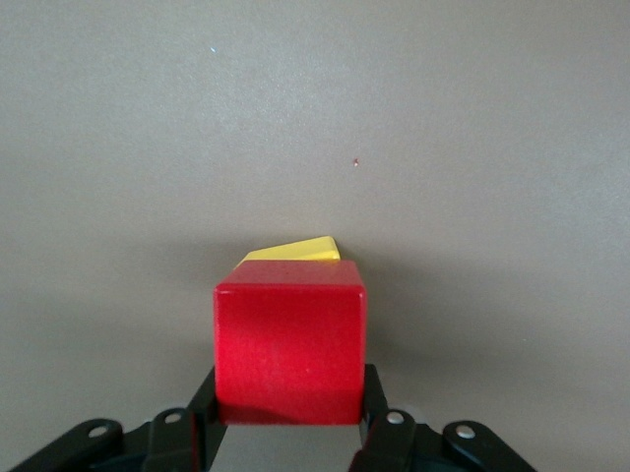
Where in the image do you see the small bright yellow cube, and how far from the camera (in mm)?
[292, 252], 198 mm

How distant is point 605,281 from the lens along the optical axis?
22.5 centimetres

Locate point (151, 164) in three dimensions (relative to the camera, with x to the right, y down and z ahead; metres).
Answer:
(-0.093, -0.042, 0.212)

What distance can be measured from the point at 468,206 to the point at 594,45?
0.351 ft

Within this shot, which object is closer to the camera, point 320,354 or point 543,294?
point 320,354

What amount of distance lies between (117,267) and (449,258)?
0.193 m

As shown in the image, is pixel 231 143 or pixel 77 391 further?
pixel 77 391

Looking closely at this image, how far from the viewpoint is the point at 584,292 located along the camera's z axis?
22.6 centimetres

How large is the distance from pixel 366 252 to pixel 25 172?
19.8 cm

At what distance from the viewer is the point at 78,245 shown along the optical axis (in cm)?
21.9

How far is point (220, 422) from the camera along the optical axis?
13.2 cm

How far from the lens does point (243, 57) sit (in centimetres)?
20.3

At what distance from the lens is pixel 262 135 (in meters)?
0.210

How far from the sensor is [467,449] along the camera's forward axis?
0.098 meters

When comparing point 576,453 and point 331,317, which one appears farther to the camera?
point 576,453

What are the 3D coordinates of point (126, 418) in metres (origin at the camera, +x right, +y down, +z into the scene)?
(-0.120, 0.112, 0.237)

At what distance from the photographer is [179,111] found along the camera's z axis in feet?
0.681

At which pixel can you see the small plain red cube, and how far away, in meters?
(290, 340), 0.127 meters

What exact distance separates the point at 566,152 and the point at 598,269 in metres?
0.073
